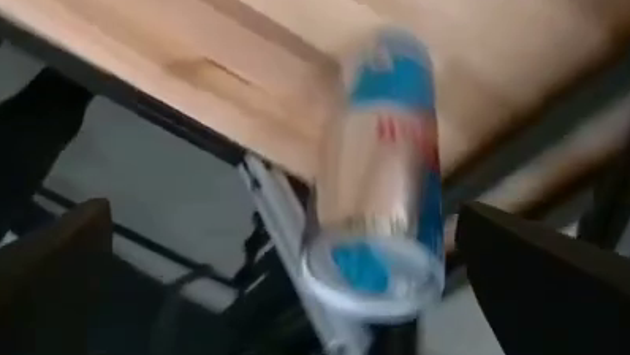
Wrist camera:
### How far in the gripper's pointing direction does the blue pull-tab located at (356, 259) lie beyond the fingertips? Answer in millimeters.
The blue pull-tab located at (356, 259): 64 mm.

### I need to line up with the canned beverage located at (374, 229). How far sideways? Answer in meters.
That's 0.034 m to the right.

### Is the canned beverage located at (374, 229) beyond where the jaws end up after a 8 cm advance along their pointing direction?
no

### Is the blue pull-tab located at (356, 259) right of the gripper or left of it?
Right, I think.

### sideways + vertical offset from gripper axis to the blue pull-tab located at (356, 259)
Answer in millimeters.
It's 29 mm to the right and 54 mm down in the gripper's frame.

